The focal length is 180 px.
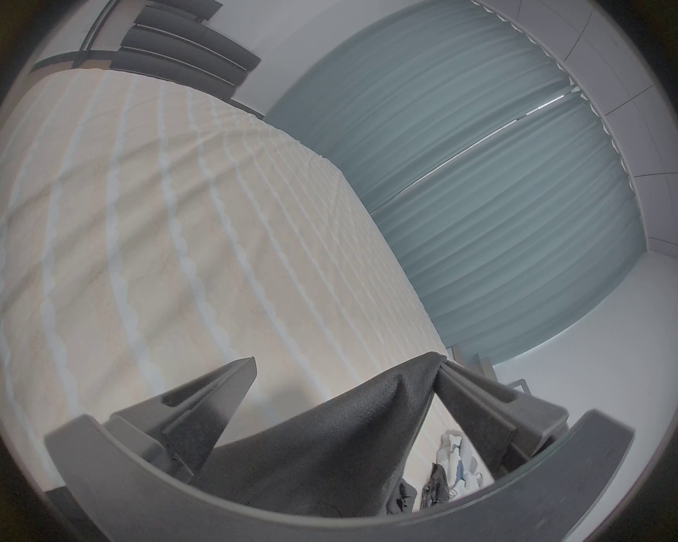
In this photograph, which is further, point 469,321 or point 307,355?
point 469,321

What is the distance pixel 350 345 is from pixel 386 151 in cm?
144.1

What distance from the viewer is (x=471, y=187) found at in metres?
1.05

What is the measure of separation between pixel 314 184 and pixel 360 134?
1094mm

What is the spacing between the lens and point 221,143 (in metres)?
0.29

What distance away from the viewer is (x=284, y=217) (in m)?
0.36

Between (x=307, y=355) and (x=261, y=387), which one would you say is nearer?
(x=261, y=387)

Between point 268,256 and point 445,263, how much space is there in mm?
1338

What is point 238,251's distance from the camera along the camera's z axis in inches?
9.09

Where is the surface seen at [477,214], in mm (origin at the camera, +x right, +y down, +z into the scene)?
(995, -404, 1080)

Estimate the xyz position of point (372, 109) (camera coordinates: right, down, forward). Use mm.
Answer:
(280, -1323, 1182)

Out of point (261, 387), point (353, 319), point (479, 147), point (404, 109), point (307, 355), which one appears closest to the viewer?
point (261, 387)

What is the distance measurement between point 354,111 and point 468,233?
1.35m

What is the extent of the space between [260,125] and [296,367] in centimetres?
69.8

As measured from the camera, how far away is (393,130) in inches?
46.19

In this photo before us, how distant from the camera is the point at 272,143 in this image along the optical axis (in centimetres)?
49.8

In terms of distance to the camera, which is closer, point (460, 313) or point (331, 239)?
point (331, 239)

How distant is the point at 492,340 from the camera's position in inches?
47.46

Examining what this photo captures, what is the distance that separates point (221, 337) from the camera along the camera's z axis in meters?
0.16

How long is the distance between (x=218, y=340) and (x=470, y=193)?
1530 millimetres

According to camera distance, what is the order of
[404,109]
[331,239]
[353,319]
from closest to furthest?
[353,319], [331,239], [404,109]

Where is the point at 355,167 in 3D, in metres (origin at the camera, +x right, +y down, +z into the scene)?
(0.140, -0.836, 1.364)

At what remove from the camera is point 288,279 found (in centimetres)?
28.5
